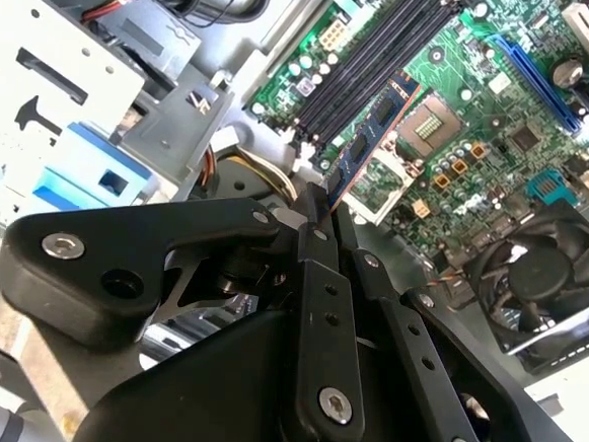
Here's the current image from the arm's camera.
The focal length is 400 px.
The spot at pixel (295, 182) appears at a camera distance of 362mm.
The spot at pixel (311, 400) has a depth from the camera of 60mm.
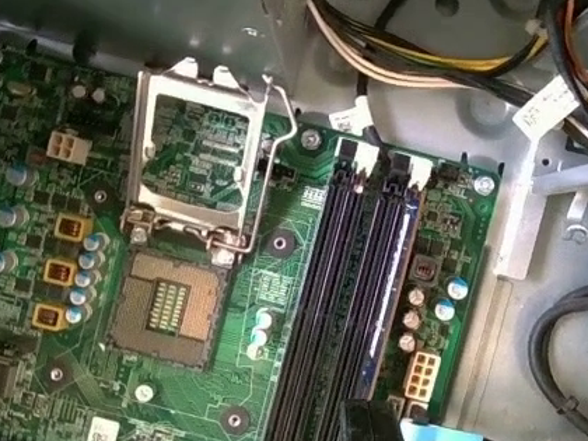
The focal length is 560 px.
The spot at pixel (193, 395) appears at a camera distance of 227mm.
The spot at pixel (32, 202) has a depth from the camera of 231mm.
